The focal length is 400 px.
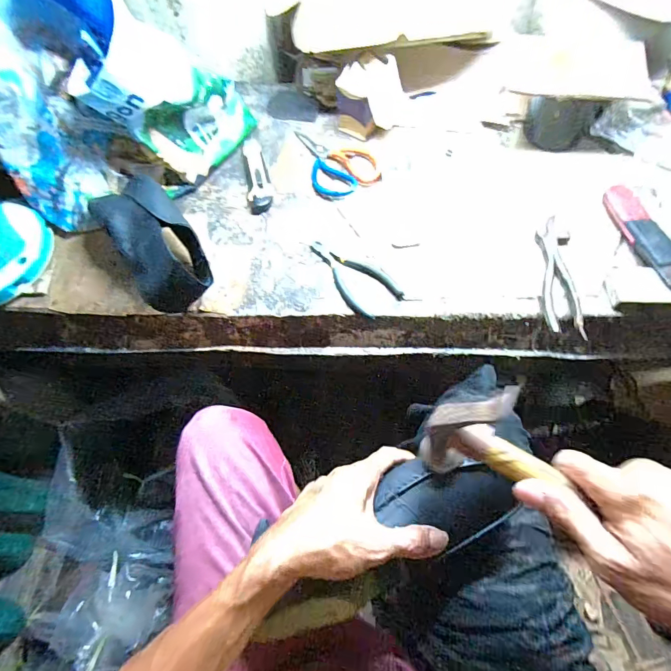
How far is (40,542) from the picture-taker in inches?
29.68

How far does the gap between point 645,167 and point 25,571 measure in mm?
1290

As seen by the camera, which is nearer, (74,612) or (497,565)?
(497,565)

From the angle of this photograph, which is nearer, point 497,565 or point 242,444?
point 497,565

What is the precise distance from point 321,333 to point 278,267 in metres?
0.11

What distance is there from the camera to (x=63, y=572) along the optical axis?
78.8 cm

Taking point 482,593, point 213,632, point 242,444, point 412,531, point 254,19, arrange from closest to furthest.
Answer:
point 213,632 → point 412,531 → point 482,593 → point 242,444 → point 254,19

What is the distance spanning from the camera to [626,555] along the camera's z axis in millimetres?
237

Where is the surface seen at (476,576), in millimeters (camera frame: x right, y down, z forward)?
(138, 237, 389)

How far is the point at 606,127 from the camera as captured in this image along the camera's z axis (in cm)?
62.0

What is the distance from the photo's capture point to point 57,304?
1.855 feet

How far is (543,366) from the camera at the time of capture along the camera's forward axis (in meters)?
1.01

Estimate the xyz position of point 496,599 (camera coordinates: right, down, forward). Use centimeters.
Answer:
(15.3, 25.2, 37.8)

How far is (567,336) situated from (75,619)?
2.611 feet

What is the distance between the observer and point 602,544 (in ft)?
0.81

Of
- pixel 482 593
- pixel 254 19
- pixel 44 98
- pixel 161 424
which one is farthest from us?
pixel 161 424

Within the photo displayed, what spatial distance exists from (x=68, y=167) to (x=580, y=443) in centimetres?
113.7

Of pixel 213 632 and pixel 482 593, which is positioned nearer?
pixel 213 632

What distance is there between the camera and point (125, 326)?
0.57 m

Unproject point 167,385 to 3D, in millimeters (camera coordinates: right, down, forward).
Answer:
(-377, 112, 889)

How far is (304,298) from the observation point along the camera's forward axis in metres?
0.54

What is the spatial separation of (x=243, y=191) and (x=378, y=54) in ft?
0.97

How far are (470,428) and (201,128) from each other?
59.8cm
